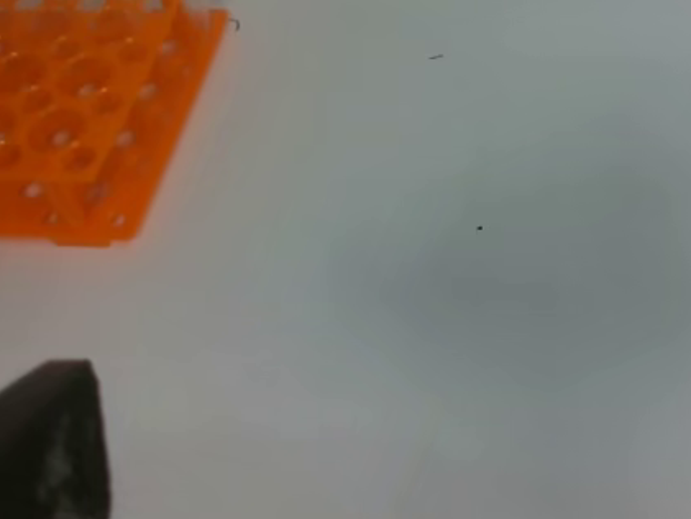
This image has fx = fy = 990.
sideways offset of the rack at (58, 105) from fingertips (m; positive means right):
-0.189
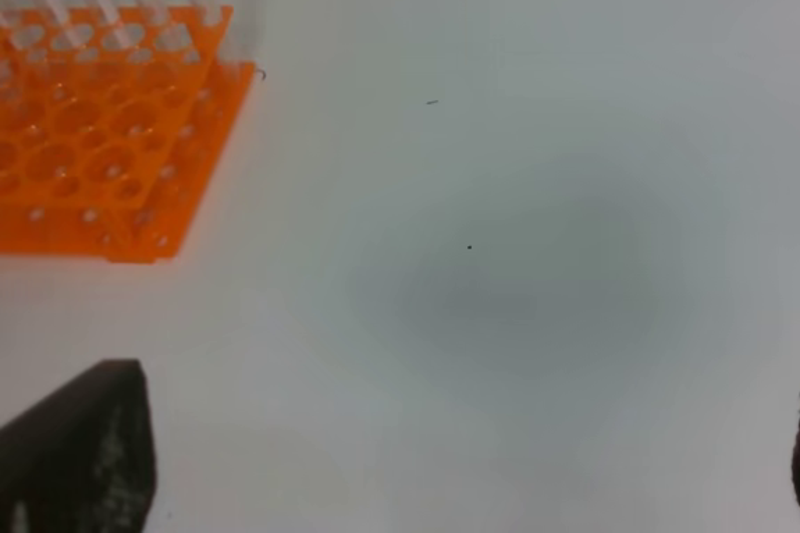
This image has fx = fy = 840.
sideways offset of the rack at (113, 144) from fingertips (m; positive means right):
-0.188
